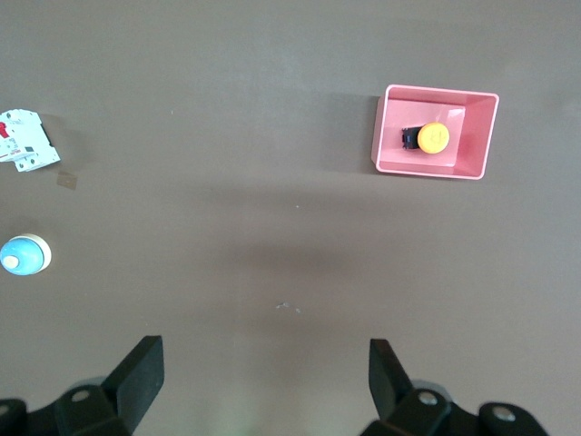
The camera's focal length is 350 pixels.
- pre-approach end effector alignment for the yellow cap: Right: 8 inches, up: 5 inches
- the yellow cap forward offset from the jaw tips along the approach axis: 11 inches
